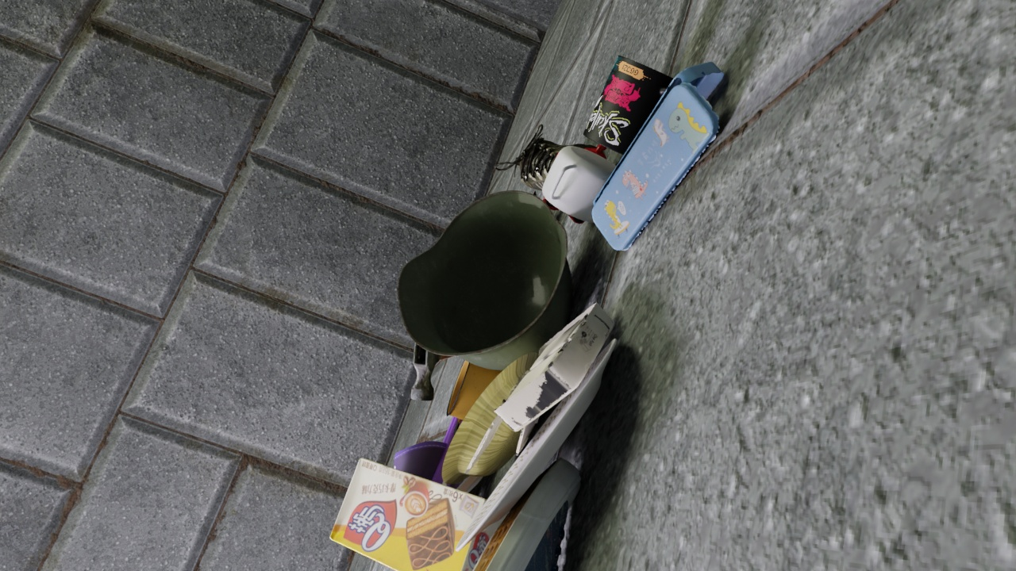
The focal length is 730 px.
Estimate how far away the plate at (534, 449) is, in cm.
68.1
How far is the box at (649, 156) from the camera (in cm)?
75.5
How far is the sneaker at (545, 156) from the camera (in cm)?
119.4
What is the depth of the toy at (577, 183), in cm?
102.4
